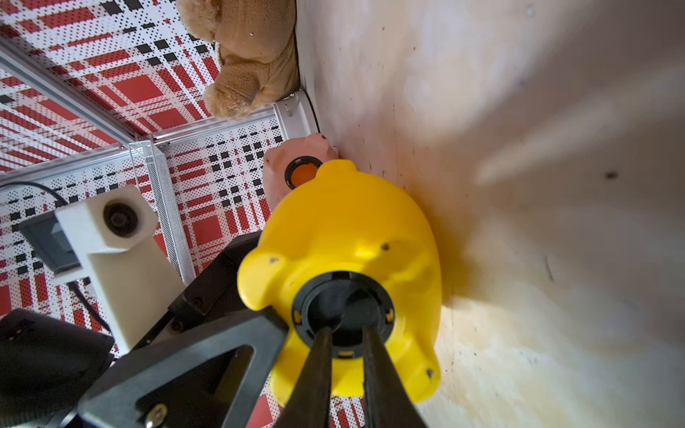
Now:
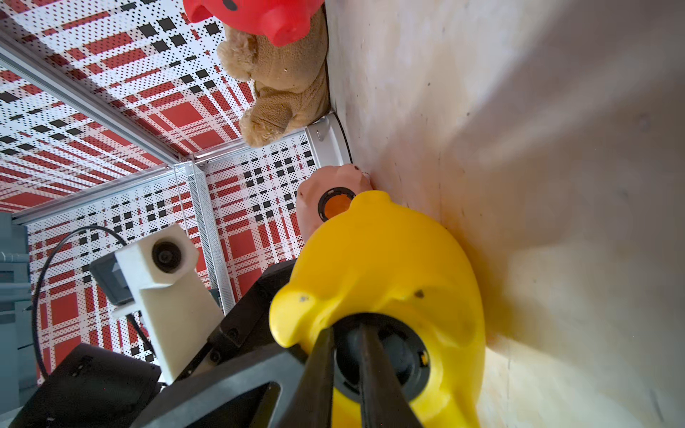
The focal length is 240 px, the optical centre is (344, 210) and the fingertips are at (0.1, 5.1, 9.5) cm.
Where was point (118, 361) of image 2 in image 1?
[64, 327]
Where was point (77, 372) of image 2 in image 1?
[14, 336]
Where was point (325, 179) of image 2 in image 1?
[292, 149]
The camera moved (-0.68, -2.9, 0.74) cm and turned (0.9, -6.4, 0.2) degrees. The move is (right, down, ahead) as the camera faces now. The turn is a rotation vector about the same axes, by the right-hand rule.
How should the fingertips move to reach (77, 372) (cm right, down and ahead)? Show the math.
In image 1: (14, 336)
Lens distortion: small
Without the rotation = (14, 336) rotated by (-0.9, 6.4, -0.2) degrees = (80, 325)
Disparity in y = 325 - 372 = -47 px
Pixels from centre = 325 - 210 = 115 px
Depth = (focal length × move down - pixels from centre × move ahead) / disparity = (240 × (-2.9) - 115 × 0.74) / (-47) = (-696 - 85.1) / (-47) = -781.1 / (-47) = 16.6 cm
Right of the camera ≈ -18.5 cm
Down from the camera ≈ 10.5 cm
From the fingertips = (right, down, depth) - fingertips = (-18.5, 10.5, 16.6) - (0.1, 5.1, 9.5) = (-18.6, 5.4, 7.1) cm
Between the fingers? no
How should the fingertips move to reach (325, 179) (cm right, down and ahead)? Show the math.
In image 1: (292, 149)
Lens distortion: small, but non-square pixels can throw off triangulation
Depth by eye ≈ 26.4 cm
Right of the camera ≈ -2.1 cm
Down from the camera ≈ -3.1 cm
From the fingertips = (right, down, depth) - fingertips = (-2.1, -3.1, 26.4) - (0.1, 5.1, 9.5) = (-2.2, -8.2, 16.9) cm
Between the fingers? no
